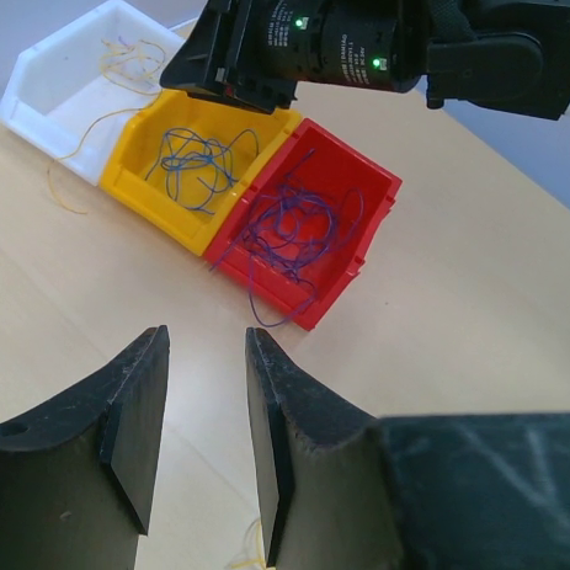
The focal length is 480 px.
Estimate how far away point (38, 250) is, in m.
0.435
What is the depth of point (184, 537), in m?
0.358
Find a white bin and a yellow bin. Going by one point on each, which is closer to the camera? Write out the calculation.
White bin: at (58, 91), depth ≈ 49.9 cm
Yellow bin: at (136, 176), depth ≈ 44.0 cm
Compare the depths: 44.0 < 49.9
Closer to the camera: yellow bin
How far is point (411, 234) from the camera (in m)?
0.559
